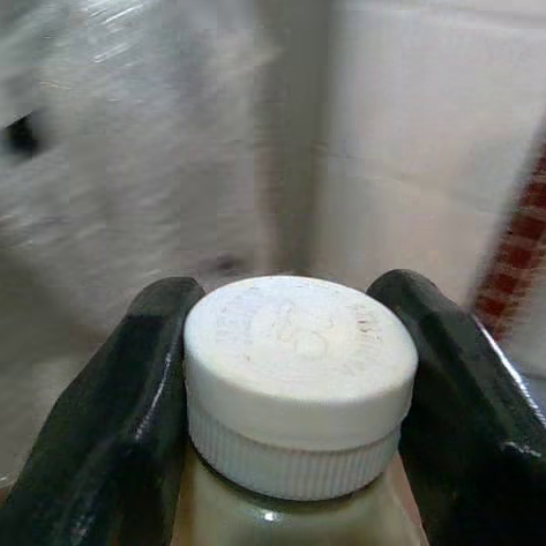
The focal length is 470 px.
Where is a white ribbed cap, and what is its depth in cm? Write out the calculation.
Position in the image: (301, 364)
Edge pixels: (187, 387), (411, 387)
Apparent size = 411 - 187 = 224 px
Physical size ≈ 3.1 cm
Distance from the camera = focal length * physical size / apparent size = 470 * 3.1 / 224 = 6.5 cm
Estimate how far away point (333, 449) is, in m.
0.061
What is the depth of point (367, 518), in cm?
6.8
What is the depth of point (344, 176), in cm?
77.8
